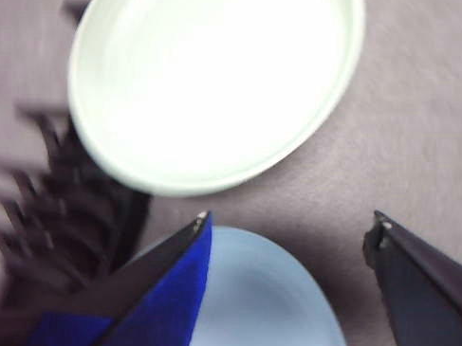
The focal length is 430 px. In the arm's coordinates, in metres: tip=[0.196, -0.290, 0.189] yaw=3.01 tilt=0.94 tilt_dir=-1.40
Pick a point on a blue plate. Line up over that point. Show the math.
Blue plate: at (257, 310)
Where the gripper would land: (406, 321)
Offset right in the image ≈ -0.098 m
Offset up in the image ≈ 0.010 m
Image right, in the arm's axes = (cos(yaw), sin(yaw)) = (cos(3.01), sin(3.01)) = (-0.991, 0.131)
Image up, in the arm's axes = (-sin(yaw), cos(yaw)) = (-0.131, -0.991)
Move = offset right · image right + offset up · image up = -0.098 · (-0.991, 0.131) + 0.010 · (-0.131, -0.991) = (0.096, -0.023) m
Target = tip + move = (0.196, -0.290) + (0.096, -0.023) = (0.292, -0.313) m
Distance to move = √(0.096² + (-0.023)²) = 0.099 m
Lined up before the move (within 0.02 m)? 0.099 ≥ 0.02, so no
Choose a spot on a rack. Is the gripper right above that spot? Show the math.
Rack: at (66, 196)
Where the gripper would land: (406, 321)
Offset right in the image ≈ -0.236 m
Offset up in the image ≈ 0.095 m
Image right, in the arm's axes = (cos(yaw), sin(yaw)) = (cos(3.01), sin(3.01)) = (-0.991, 0.131)
Image up, in the arm's axes = (-sin(yaw), cos(yaw)) = (-0.131, -0.991)
Move = offset right · image right + offset up · image up = -0.236 · (-0.991, 0.131) + 0.095 · (-0.131, -0.991) = (0.221, -0.125) m
Target = tip + move = (0.196, -0.290) + (0.221, -0.125) = (0.417, -0.415) m
Distance to move = √(0.221² + (-0.125)²) = 0.254 m
Lined up (within 0.02 m)? 0.254 ≥ 0.02, so no
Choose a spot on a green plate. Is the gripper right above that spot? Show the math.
Green plate: at (217, 53)
Where the gripper would land: (406, 321)
Offset right in the image ≈ -0.101 m
Offset up in the image ≈ 0.183 m
Image right, in the arm's axes = (cos(yaw), sin(yaw)) = (cos(3.01), sin(3.01)) = (-0.991, 0.131)
Image up, in the arm's axes = (-sin(yaw), cos(yaw)) = (-0.131, -0.991)
Move = offset right · image right + offset up · image up = -0.101 · (-0.991, 0.131) + 0.183 · (-0.131, -0.991) = (0.076, -0.195) m
Target = tip + move = (0.196, -0.290) + (0.076, -0.195) = (0.272, -0.485) m
Distance to move = √(0.076² + (-0.195)²) = 0.209 m
Lined up (within 0.02 m)? 0.209 ≥ 0.02, so no
